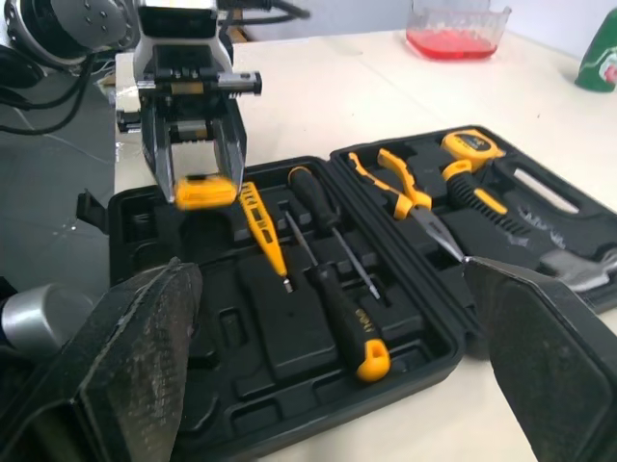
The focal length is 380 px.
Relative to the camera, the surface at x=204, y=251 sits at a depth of two hundred seventy-three millimetres.
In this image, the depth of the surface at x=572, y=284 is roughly two hundred fifty-three millimetres.
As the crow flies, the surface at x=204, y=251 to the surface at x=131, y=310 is two hundred eleven millimetres.
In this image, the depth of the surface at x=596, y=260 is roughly two hundred seventy-five millimetres.
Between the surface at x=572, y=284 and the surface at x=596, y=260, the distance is forty-three millimetres.
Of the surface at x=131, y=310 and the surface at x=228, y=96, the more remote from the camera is the surface at x=228, y=96.
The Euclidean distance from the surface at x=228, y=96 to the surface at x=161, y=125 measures forty-nine millimetres.
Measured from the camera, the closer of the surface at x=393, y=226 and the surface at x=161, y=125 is the surface at x=161, y=125.
